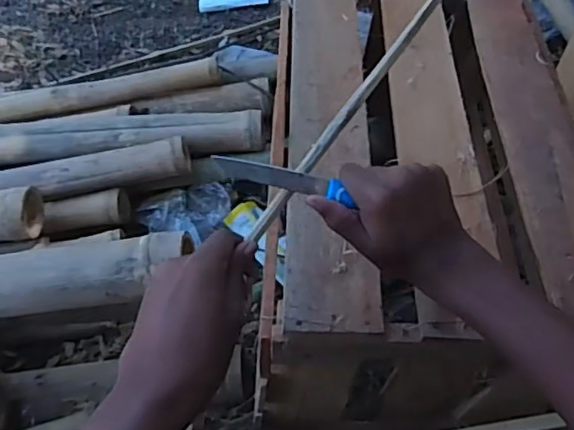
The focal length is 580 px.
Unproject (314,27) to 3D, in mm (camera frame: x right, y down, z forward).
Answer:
(36, -241, 729)

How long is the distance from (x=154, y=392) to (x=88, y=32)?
130.3cm

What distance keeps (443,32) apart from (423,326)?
42.0 centimetres

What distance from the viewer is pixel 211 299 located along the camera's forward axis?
364 mm

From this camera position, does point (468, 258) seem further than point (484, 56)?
No

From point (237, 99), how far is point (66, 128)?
326 mm

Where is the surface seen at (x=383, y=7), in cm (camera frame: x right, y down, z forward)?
(13.6, -29.4, 79.6)

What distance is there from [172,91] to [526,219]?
80.3cm

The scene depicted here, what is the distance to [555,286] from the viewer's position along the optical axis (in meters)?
0.527

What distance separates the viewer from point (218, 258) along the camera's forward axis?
0.381m

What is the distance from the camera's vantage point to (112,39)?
142.2cm

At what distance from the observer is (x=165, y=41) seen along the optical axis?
1399 millimetres

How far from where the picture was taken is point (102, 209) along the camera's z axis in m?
1.030

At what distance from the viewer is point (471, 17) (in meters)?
0.777

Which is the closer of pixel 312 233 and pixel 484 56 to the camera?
pixel 312 233

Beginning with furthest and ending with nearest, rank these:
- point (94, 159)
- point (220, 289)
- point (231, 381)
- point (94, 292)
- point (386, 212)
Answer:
point (94, 159) > point (231, 381) > point (94, 292) > point (386, 212) > point (220, 289)

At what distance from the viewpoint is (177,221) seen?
41.57 inches

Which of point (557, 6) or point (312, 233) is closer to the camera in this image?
point (312, 233)

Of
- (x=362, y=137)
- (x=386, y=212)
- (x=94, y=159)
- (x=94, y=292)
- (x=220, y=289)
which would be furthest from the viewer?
(x=94, y=159)

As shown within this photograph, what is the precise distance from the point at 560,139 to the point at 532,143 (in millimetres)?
38

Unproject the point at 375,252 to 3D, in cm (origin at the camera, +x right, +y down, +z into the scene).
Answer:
(6.6, 2.7, 43.0)

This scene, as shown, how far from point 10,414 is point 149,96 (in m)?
0.627

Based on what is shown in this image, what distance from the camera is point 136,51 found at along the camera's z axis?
4.551 feet
